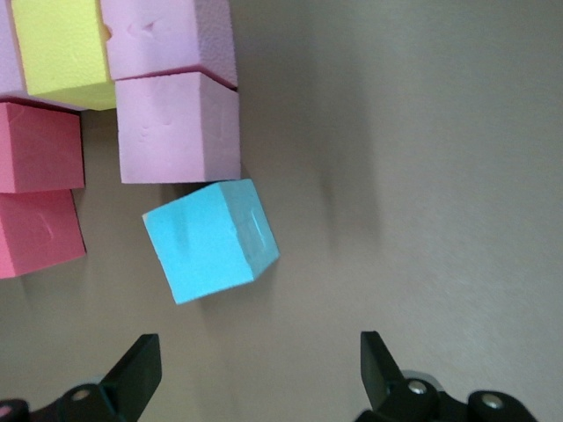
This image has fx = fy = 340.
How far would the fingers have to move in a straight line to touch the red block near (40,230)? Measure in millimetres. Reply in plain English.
The gap from the gripper tips to the red block near (40,230) is around 201 millimetres.
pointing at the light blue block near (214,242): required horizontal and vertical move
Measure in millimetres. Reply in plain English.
In its own frame, the gripper should go toward the light blue block near (214,242) by 29 millimetres to the left and 38 millimetres up.
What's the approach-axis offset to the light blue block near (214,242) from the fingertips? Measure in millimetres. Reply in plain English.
The along-axis distance from the fingertips to the light blue block near (214,242) works out to 41 millimetres.
